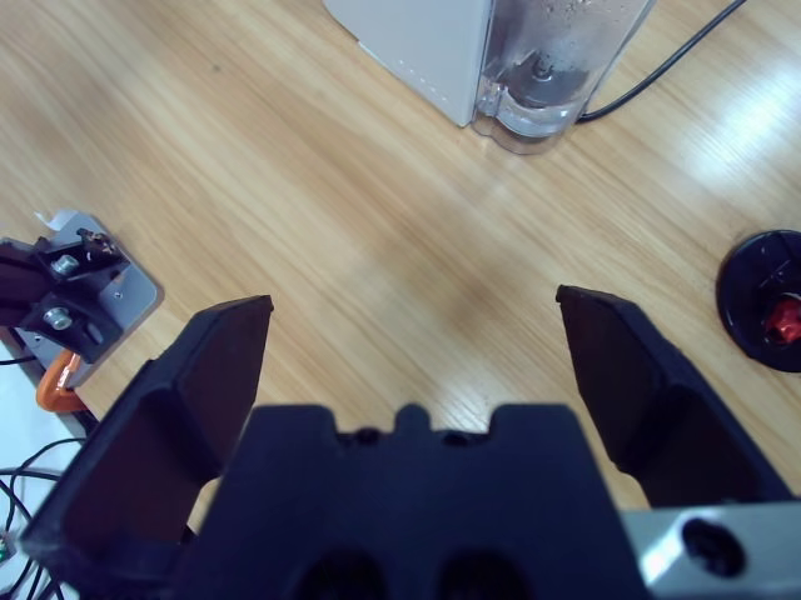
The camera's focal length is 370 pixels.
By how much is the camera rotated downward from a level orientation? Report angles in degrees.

79

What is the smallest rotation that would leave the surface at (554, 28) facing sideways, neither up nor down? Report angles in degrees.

8

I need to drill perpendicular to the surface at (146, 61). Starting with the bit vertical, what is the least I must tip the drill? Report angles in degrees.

0

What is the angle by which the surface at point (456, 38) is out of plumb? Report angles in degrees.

0

